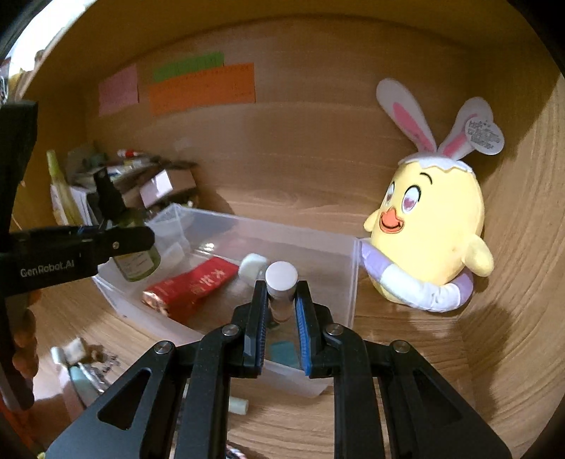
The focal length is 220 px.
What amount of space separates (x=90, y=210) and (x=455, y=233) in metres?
0.469

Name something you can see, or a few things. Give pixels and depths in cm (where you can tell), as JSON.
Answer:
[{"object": "yellow plush chick", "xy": [427, 225], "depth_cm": 16.9}, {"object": "pale stick", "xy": [238, 404], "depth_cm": 13.9}, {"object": "desk", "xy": [432, 341], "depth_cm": 18.5}, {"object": "clear plastic bin", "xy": [353, 282]}, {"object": "red packet", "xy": [192, 286], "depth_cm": 24.8}, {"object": "small white-capped tube", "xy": [281, 282], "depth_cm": 10.2}]

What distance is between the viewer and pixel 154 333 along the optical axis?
7.86 inches

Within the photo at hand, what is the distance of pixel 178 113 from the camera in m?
0.302

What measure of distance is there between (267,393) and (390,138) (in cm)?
33.8

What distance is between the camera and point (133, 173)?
0.945 feet

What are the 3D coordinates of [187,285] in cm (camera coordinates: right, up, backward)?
(-11.1, -6.2, -24.6)

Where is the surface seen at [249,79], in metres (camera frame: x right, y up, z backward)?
(-0.041, 0.223, -0.254)

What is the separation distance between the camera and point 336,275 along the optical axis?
266mm

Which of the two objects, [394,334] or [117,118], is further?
[117,118]

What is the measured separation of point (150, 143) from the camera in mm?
342

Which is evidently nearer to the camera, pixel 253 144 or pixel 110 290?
pixel 110 290

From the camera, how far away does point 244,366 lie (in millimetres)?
62

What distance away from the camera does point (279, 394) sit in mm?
159

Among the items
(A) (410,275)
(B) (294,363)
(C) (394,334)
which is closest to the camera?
(B) (294,363)

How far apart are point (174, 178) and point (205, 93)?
14.6cm

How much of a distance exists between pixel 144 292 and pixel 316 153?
294mm

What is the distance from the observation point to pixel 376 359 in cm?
6.3
